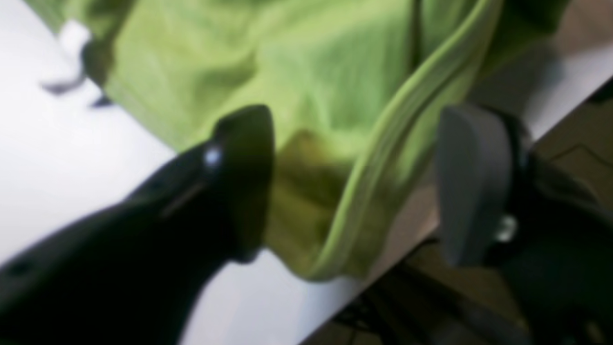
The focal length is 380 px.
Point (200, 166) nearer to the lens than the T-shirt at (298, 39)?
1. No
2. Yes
2.
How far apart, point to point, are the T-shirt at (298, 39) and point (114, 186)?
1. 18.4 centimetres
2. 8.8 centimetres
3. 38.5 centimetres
2.
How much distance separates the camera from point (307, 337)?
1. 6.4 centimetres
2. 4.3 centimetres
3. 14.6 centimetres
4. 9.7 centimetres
3.
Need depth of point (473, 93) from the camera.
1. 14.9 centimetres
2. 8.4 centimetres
1.
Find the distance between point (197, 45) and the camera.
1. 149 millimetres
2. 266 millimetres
1.
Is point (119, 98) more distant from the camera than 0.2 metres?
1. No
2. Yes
1.
